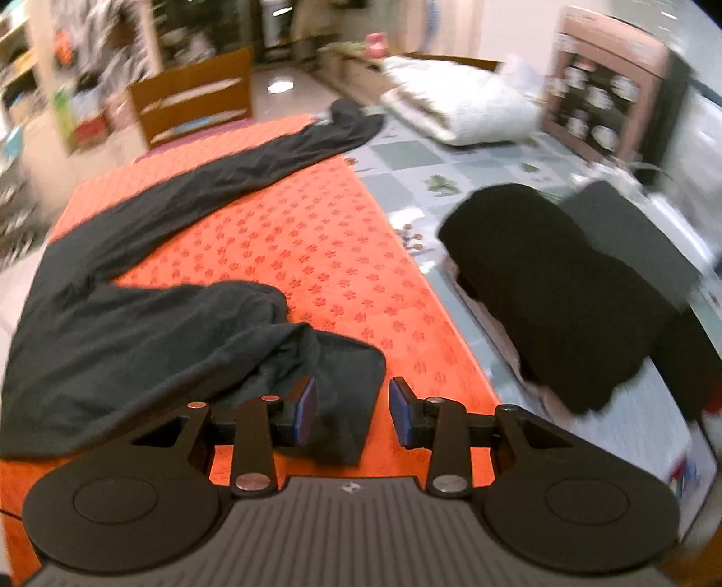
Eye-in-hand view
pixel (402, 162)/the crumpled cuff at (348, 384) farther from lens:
pixel (402, 162)
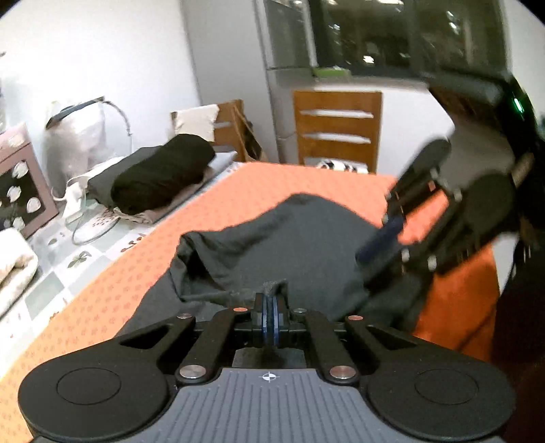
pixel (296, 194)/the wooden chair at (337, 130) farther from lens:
the wooden chair at (337, 130)
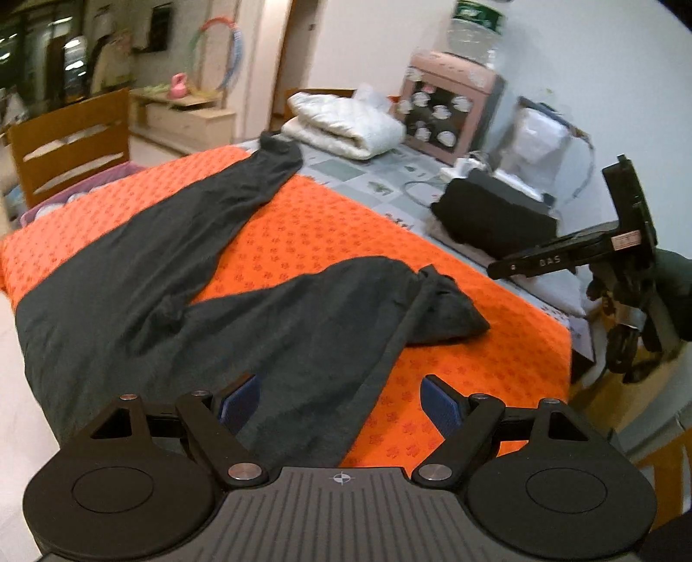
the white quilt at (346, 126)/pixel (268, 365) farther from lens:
the white quilt at (346, 126)
